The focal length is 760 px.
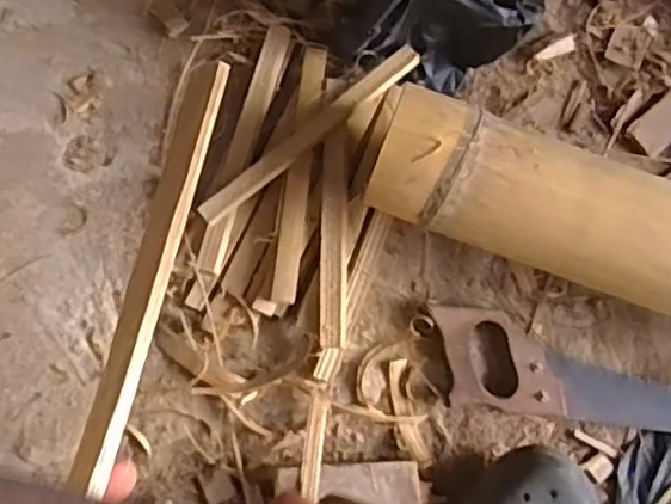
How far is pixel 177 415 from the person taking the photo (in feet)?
2.390

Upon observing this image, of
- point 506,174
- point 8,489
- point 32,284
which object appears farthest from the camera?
point 32,284

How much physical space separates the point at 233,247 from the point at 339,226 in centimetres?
10.6

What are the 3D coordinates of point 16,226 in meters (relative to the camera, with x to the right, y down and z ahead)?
(-0.315, -0.026, 0.738)

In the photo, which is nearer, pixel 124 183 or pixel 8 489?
pixel 8 489

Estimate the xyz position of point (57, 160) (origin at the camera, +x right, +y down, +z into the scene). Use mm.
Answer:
(-283, -94, 760)

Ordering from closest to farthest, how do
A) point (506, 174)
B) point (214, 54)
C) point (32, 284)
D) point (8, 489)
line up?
point (8, 489) < point (506, 174) < point (32, 284) < point (214, 54)

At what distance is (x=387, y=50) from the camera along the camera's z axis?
2.534ft

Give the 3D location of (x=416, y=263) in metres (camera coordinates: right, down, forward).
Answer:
(0.080, 0.010, 0.768)

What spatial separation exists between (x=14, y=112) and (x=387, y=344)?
0.452 metres

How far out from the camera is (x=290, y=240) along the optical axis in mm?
729

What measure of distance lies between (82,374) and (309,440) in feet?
0.722

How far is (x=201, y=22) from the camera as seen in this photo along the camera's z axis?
808 mm

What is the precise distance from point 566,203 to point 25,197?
0.513 meters

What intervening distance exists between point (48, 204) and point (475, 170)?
0.417 metres

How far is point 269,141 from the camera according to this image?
0.783 metres

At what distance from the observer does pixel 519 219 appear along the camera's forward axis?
2.141 ft

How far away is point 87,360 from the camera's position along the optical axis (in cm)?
71.7

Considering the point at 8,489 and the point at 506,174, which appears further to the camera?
the point at 506,174

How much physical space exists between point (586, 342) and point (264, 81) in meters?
0.417

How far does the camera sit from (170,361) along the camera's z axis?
0.724 m

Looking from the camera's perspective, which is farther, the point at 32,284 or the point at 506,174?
the point at 32,284

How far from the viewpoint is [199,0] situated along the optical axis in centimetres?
81.5
